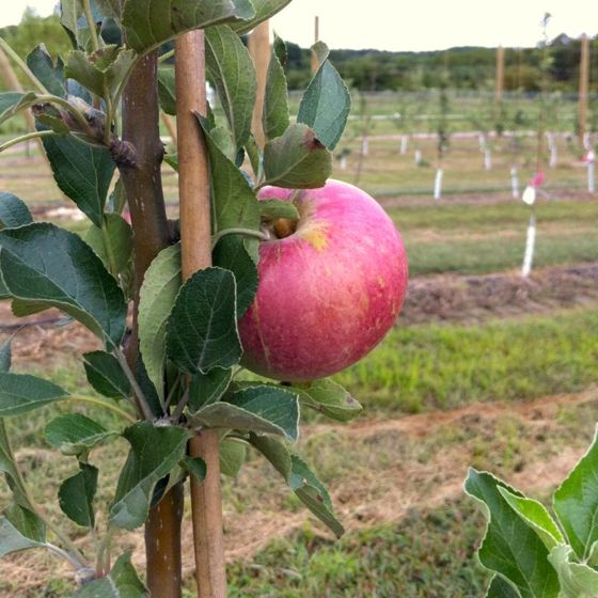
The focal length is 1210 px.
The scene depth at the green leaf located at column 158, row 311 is 516 mm.
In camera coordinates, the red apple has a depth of 529 mm.
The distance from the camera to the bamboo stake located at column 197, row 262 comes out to 506 mm.
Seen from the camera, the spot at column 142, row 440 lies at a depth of 503 mm.
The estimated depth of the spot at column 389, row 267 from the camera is 547 mm.
